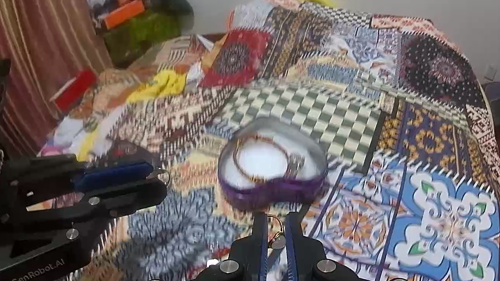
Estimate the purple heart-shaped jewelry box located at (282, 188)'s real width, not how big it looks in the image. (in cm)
10.1 centimetres or so.
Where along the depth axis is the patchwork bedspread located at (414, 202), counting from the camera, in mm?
Around 207 millimetres.
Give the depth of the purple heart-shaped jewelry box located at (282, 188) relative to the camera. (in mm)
Somewhere near 210 millimetres.
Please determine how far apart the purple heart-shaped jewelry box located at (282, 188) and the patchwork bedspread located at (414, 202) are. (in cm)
About 13.4 centimetres, straight-line.
